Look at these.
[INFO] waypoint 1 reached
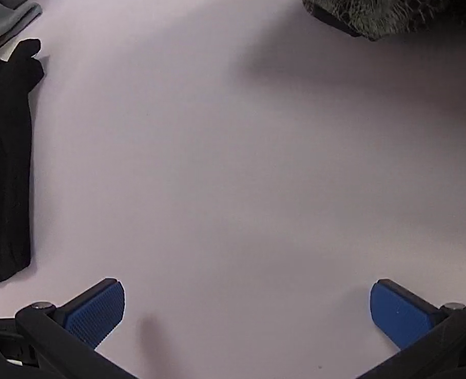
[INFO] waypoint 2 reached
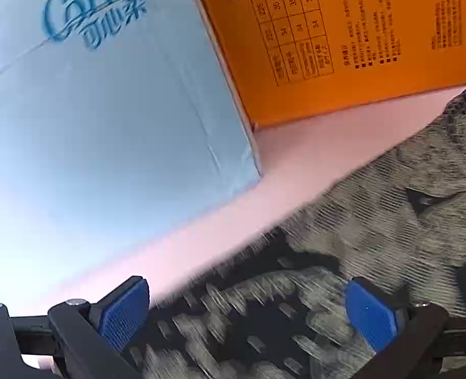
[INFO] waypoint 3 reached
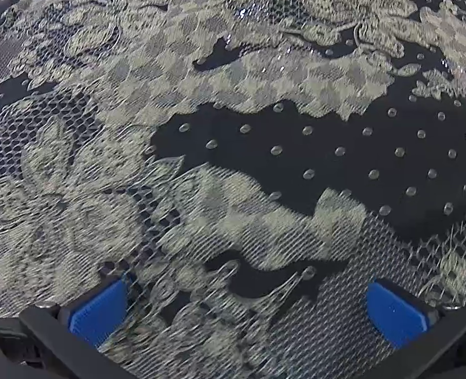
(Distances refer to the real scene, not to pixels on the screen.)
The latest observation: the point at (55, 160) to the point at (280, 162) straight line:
12.3 centimeters
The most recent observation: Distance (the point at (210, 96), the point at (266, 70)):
4.1 centimeters
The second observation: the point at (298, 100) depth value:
24.9 centimeters
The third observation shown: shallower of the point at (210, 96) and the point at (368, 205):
The point at (368, 205)
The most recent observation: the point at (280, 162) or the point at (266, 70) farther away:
The point at (266, 70)
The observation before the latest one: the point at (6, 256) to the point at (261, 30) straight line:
20.2 centimeters
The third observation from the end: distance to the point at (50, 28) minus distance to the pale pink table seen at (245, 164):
10.4 centimeters
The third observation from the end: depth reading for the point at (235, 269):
18.9 centimeters
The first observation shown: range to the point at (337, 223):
18.7 centimeters
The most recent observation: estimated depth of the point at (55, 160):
19.8 centimeters
